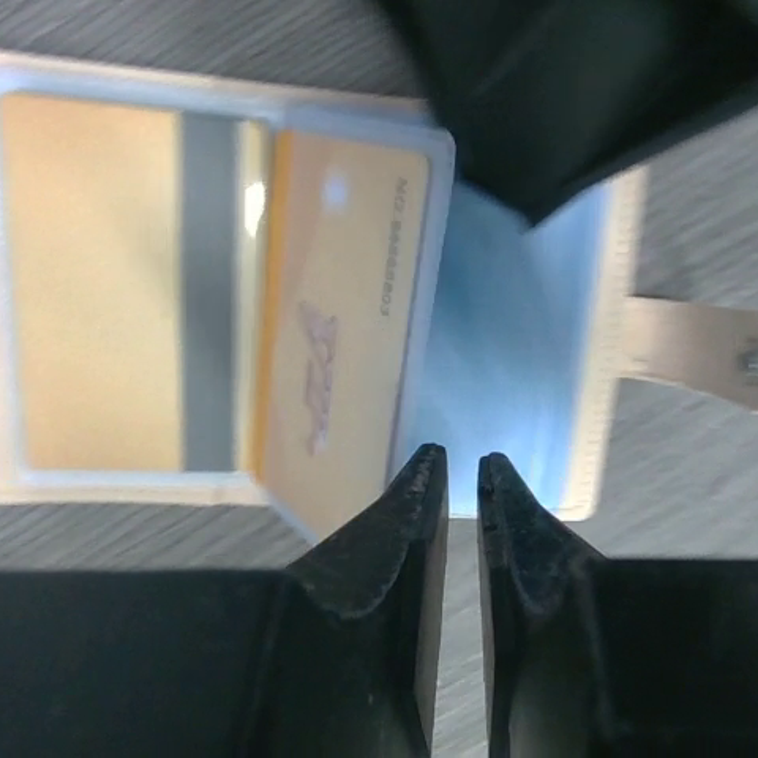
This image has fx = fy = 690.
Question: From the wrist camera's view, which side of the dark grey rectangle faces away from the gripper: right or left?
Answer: left

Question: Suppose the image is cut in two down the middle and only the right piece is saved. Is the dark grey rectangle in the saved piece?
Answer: no

